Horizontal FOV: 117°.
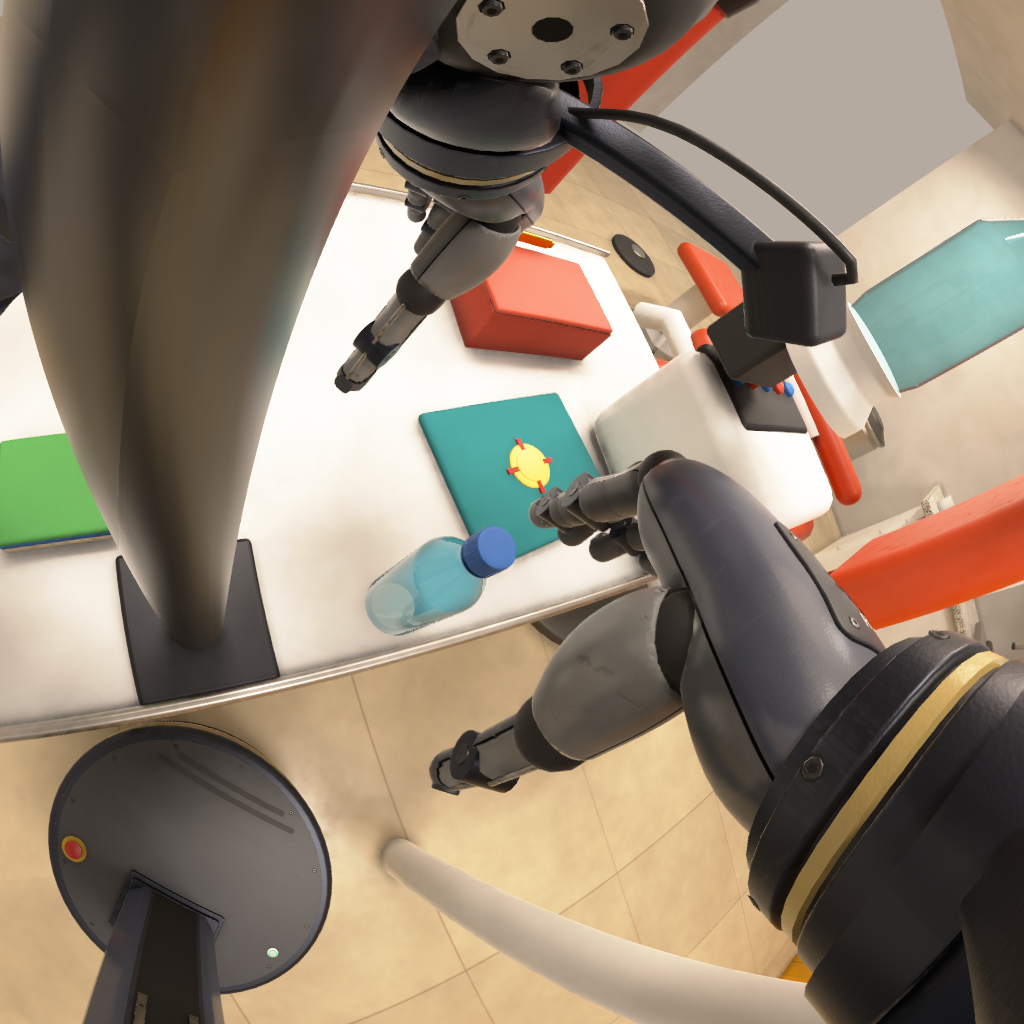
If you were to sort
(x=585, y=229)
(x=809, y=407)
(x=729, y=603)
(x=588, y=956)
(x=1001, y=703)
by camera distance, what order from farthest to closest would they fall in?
(x=585, y=229) > (x=809, y=407) > (x=588, y=956) > (x=729, y=603) > (x=1001, y=703)

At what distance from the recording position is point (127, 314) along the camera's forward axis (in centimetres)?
4.2

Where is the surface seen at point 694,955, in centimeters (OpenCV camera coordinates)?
(69.8, 169.6, 129.3)

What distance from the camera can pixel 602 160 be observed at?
0.339 feet

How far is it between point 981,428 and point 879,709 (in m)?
3.938

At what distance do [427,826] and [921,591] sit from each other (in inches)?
47.18

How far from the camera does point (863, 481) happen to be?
311.9 centimetres

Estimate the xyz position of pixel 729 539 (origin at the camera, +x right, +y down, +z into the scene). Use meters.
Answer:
(0.044, 0.006, 0.096)

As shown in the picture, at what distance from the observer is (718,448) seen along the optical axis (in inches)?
20.26

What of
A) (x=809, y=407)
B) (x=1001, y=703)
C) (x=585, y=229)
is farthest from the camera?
(x=585, y=229)

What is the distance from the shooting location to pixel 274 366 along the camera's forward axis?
0.077 metres

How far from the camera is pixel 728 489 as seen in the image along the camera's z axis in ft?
0.369

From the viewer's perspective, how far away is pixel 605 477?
169mm

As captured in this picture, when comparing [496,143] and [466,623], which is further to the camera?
[466,623]

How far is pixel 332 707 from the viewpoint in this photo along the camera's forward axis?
1063 mm

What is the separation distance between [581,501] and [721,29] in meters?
6.648

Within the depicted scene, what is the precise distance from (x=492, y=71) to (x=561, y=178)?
0.273 m

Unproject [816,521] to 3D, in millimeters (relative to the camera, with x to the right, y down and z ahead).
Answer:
(2127, 66, 3058)

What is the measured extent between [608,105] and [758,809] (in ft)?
1.117

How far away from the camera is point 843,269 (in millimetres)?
97

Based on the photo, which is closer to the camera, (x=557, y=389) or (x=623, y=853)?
(x=557, y=389)

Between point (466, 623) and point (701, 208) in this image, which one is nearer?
point (701, 208)

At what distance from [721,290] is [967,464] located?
7.542 ft
